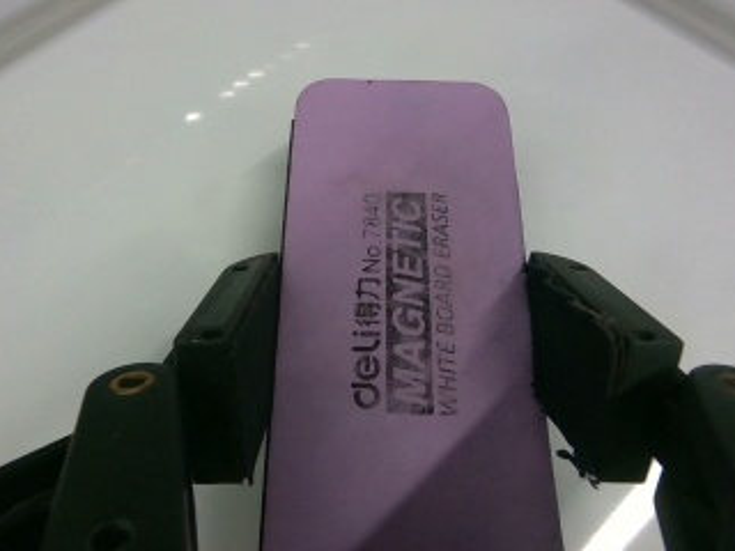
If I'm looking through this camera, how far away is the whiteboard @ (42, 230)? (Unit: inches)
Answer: Somewhere near 5.5 in.
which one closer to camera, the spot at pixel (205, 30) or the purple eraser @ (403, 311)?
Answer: The purple eraser @ (403, 311).
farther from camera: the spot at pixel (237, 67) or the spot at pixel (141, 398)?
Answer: The spot at pixel (237, 67) sits farther back.
